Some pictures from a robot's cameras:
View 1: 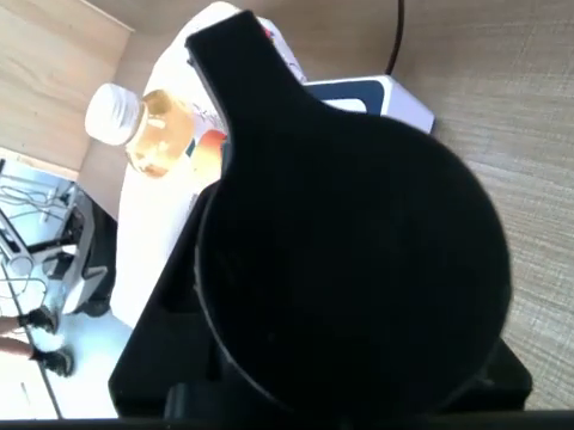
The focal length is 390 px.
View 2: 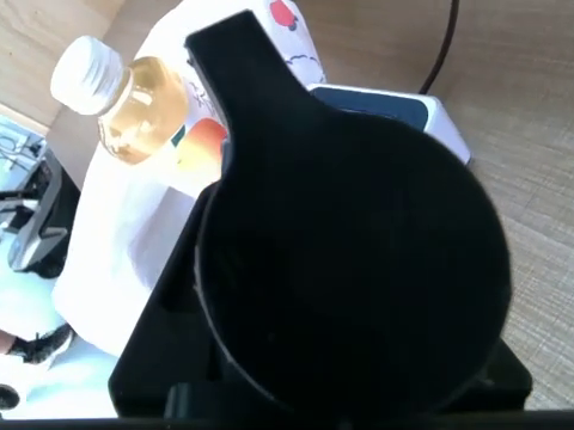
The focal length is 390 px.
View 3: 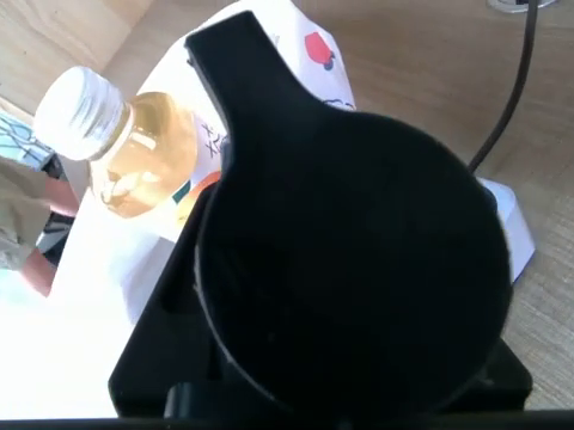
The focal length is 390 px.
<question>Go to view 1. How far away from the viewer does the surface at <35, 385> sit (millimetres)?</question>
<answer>It's 2310 mm away.</answer>
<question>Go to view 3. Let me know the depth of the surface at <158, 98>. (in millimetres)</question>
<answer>Around 186 mm.</answer>
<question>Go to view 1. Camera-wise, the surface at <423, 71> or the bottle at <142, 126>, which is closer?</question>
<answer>That would be the bottle at <142, 126>.</answer>
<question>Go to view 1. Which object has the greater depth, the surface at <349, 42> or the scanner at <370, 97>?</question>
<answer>The surface at <349, 42>, it's more distant.</answer>
